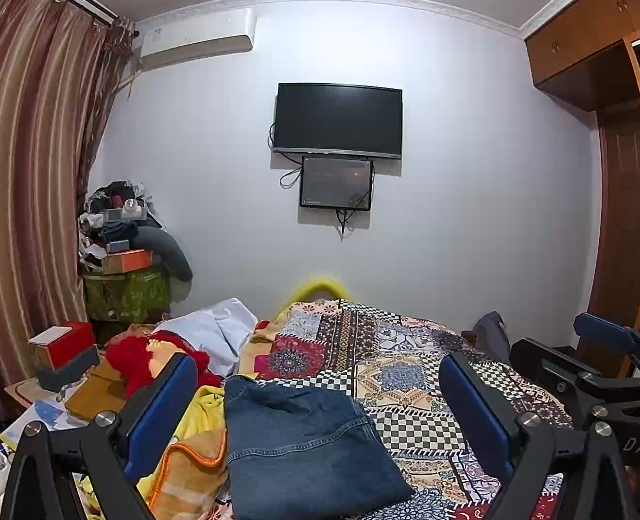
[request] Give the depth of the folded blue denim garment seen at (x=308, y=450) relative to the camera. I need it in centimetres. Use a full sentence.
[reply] The z-distance from the camera to the folded blue denim garment seen at (x=308, y=450) is 39.2 cm.
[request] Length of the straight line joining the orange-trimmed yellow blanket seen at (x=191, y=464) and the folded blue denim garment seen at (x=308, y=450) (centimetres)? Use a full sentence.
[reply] The folded blue denim garment seen at (x=308, y=450) lies at a distance from the orange-trimmed yellow blanket seen at (x=191, y=464) of about 18.6 cm.
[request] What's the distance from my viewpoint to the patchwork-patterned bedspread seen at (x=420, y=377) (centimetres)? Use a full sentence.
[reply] The distance between the lens and the patchwork-patterned bedspread seen at (x=420, y=377) is 64.2 cm.
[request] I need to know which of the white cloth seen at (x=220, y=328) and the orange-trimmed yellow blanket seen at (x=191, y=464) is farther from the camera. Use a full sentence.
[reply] Of the white cloth seen at (x=220, y=328) and the orange-trimmed yellow blanket seen at (x=191, y=464), the more remote from the camera is the white cloth.
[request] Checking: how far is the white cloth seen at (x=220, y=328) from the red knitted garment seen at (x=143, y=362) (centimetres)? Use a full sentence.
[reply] From the white cloth seen at (x=220, y=328) to the red knitted garment seen at (x=143, y=362) it is 46.1 cm.
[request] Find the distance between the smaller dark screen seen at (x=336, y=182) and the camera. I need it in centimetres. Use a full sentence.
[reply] By my estimate, the smaller dark screen seen at (x=336, y=182) is 165.4 cm from the camera.
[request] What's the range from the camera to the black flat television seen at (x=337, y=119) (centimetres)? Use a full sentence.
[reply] From the lens, the black flat television seen at (x=337, y=119) is about 160.2 cm away.
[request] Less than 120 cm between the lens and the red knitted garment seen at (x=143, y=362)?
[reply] yep
